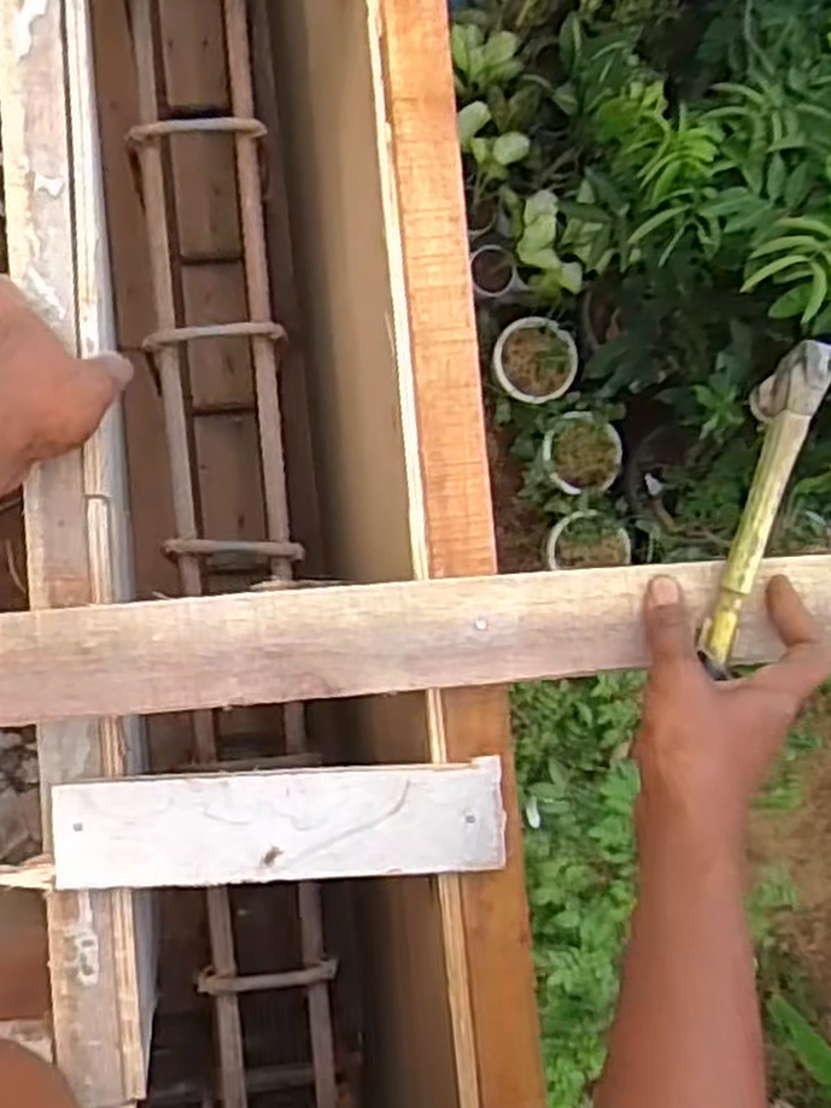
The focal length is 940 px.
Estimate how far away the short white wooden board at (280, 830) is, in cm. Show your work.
Opposite edges: (53, 838), (503, 813)
Physical span ~ 25.8 cm
Span in pixels = sqrt((503 - 53)**2 + (838 - 813)**2) = 451 px
Distance from the camera = focal length * physical span / span in pixels = 940 * 25.8 / 451 = 53.8 cm
